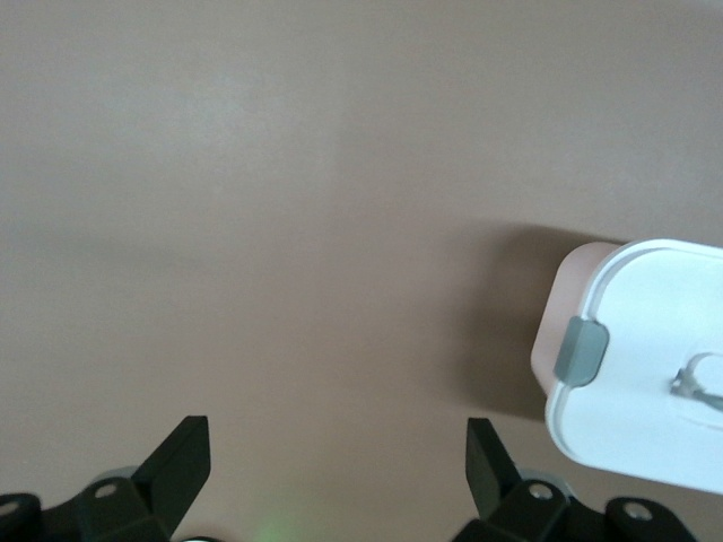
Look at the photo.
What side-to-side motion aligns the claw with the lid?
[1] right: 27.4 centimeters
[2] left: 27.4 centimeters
[1]
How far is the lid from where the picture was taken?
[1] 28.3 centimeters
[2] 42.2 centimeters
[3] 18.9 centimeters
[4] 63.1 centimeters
[2]
